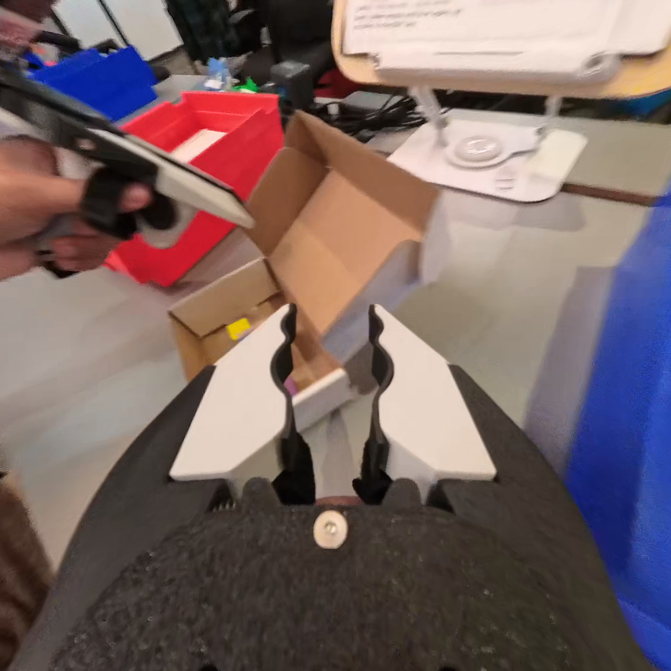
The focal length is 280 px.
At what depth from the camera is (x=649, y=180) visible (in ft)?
1.043

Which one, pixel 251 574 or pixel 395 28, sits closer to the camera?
pixel 251 574

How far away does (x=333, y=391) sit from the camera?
209 millimetres

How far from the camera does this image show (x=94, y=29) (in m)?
3.112

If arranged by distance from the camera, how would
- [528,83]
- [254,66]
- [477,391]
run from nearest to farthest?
[477,391]
[528,83]
[254,66]

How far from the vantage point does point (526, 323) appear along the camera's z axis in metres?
0.252

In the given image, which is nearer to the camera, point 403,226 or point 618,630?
point 618,630

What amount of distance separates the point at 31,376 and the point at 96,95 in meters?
0.733

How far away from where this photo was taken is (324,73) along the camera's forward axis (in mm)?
1458

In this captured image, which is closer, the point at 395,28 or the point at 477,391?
the point at 477,391

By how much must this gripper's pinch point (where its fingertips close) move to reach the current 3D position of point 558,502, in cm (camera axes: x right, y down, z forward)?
(4.6, 4.9, -9.5)

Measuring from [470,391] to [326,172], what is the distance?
232mm

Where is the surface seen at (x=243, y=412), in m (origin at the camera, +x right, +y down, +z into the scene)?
(-0.025, 0.021, 0.077)

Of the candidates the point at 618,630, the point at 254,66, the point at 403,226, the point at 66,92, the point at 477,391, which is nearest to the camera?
the point at 618,630

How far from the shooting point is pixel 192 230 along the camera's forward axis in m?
0.352

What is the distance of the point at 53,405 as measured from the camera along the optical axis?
29.4 cm

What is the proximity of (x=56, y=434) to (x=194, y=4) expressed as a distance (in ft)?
9.875

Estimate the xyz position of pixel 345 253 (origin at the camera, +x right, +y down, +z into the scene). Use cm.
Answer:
(0.8, -6.2, 21.4)

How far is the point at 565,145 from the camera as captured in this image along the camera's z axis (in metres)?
0.372

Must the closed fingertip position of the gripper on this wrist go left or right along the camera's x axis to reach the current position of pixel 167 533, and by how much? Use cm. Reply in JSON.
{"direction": "left", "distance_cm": 3.0}

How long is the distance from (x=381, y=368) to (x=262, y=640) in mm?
76

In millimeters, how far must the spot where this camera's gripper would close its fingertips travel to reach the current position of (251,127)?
342

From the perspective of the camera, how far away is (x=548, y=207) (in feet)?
1.059

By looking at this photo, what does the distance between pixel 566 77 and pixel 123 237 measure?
1.182 feet

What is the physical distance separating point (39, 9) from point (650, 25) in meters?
0.396

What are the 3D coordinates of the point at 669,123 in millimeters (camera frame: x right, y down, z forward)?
(1464, -927, 1233)

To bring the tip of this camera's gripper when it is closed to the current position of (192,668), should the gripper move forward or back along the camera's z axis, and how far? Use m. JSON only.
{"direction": "back", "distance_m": 0.116}
